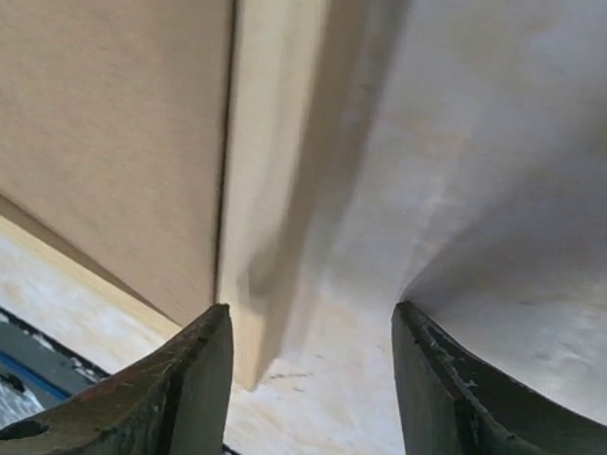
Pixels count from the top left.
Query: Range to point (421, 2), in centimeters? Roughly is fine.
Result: about 9 centimeters
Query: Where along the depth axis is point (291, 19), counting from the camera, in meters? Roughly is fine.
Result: about 0.10 meters
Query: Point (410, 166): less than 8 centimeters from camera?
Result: nope
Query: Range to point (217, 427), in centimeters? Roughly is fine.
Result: about 12 centimeters
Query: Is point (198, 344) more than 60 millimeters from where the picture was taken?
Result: yep
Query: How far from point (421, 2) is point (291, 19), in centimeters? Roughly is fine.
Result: about 2 centimeters
